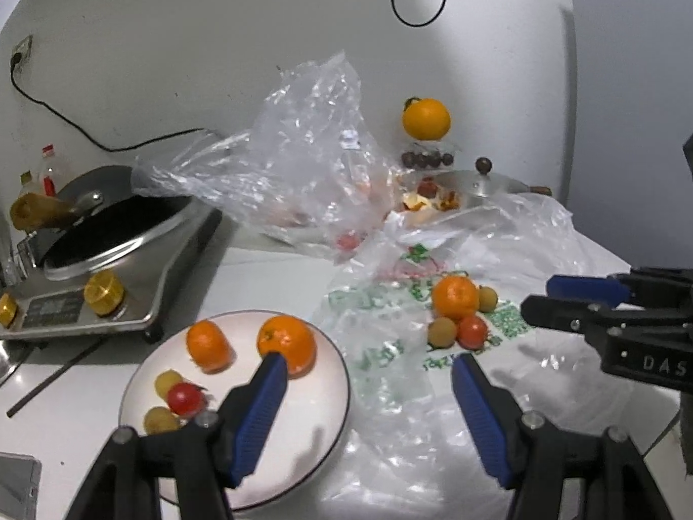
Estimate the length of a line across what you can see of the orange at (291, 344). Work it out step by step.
Real span: about 4.6 cm
Opposite edges: (262, 324), (314, 361)
Span in pixels = sqrt((314 - 262)^2 + (361 - 324)^2) = 64 px
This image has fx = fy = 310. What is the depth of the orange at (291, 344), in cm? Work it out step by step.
Depth = focal length * real span / span in pixels = 310 * 4.6 / 64 = 22.3 cm
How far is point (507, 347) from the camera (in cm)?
25.1
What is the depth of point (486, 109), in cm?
66.5
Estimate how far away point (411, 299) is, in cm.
31.1
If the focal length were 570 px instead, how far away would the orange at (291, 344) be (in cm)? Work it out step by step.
Depth = focal length * real span / span in pixels = 570 * 4.6 / 64 = 41.0 cm
